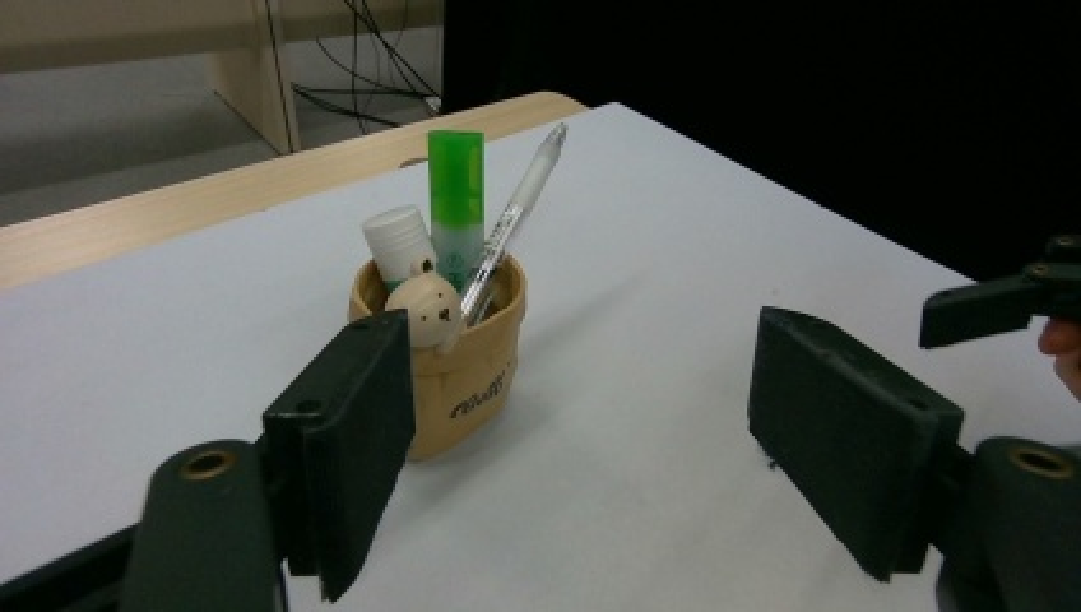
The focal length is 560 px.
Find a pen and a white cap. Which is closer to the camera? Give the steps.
Pen: pixel (518, 210), depth ~ 26.0 cm
White cap: pixel (399, 243), depth ~ 23.0 cm
Depths: 23.0 < 26.0
Answer: white cap
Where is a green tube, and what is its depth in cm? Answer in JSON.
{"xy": [455, 207], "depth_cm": 24.6}
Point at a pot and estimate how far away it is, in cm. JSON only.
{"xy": [452, 365], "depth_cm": 22.6}
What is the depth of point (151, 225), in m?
0.391
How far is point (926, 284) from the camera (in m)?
0.434
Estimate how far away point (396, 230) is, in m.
0.228
